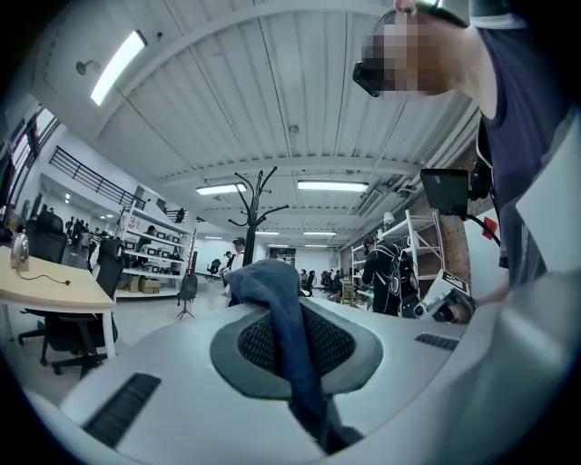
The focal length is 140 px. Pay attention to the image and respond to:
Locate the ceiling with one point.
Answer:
(271, 99)

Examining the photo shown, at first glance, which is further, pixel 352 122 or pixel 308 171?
pixel 308 171

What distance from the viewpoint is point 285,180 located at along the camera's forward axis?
258.1cm

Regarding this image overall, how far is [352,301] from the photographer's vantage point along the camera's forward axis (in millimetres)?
3735

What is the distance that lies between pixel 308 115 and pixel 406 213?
6.093 ft

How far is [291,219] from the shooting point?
4245mm

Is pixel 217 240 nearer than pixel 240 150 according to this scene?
No

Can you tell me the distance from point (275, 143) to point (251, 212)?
154.1 centimetres

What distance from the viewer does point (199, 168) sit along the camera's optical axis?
221.7cm

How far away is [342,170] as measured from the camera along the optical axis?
2.18m

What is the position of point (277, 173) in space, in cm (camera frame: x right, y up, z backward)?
(-24.3, 106.7, -237.8)

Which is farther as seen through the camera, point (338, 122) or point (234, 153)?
point (234, 153)

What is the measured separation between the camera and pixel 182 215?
17.559ft

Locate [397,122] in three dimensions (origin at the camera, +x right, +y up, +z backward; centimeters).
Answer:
(131.1, 135.1, -116.1)

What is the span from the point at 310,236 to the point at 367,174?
276.9cm

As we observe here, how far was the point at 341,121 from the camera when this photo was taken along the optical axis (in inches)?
52.87

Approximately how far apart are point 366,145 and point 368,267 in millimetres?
1675

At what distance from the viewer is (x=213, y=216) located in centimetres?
415.3
